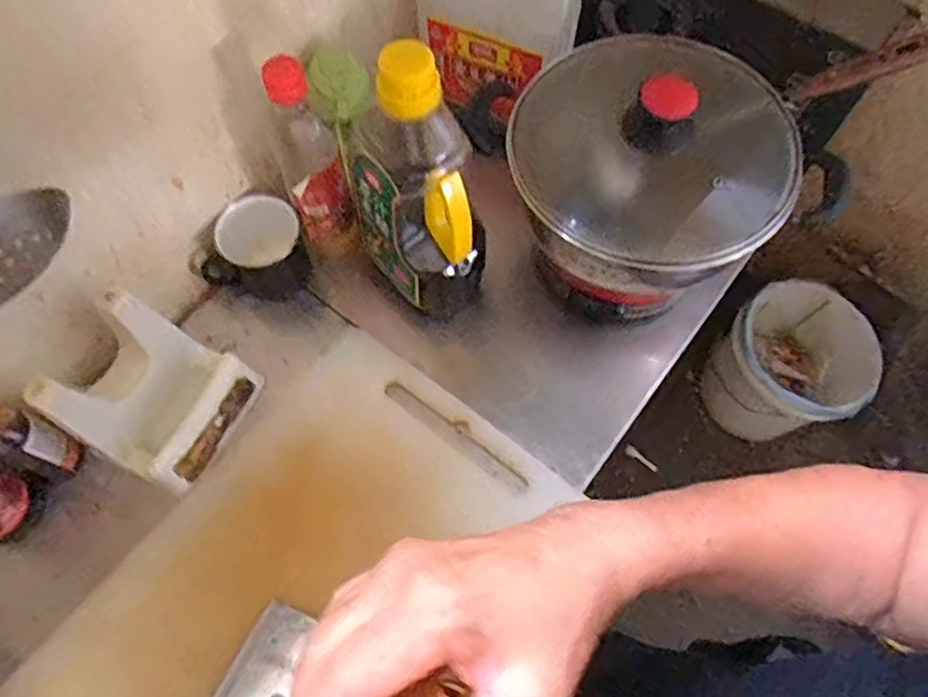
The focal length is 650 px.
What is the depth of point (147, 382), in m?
0.529
